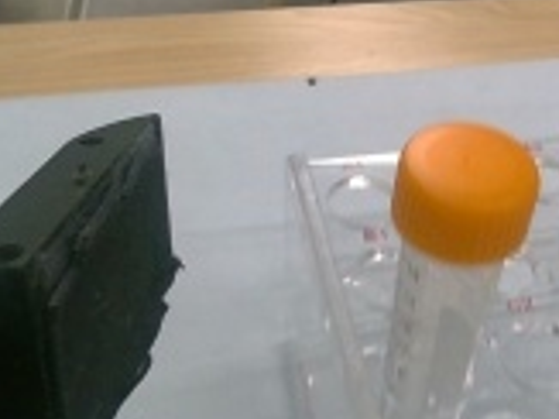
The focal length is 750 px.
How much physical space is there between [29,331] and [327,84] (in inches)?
10.81

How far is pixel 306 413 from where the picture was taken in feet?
0.70

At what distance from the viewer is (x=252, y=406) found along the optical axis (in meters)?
0.22

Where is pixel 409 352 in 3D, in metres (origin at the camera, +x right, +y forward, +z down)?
(0.023, 0.127, 0.024)

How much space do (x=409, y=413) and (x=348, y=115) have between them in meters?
0.20

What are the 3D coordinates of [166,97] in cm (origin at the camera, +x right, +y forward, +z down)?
(-4.7, 32.4, -4.8)

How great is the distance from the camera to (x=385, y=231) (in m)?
0.17

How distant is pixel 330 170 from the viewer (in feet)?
0.59

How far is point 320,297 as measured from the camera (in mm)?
155

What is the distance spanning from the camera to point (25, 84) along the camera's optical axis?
366 millimetres

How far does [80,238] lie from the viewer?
0.07 m

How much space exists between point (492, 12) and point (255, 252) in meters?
0.25

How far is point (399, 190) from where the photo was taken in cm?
10.7

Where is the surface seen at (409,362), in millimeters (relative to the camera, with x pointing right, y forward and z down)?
(23, 129, 26)

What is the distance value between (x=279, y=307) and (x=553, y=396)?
11.7 centimetres

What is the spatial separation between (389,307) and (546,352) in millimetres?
32

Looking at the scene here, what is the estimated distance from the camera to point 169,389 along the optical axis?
0.22m
